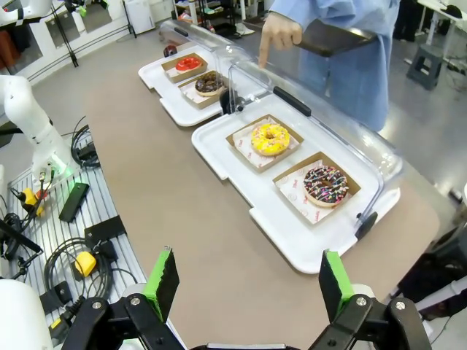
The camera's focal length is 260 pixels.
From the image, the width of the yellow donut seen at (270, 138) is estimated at 8.9 centimetres.
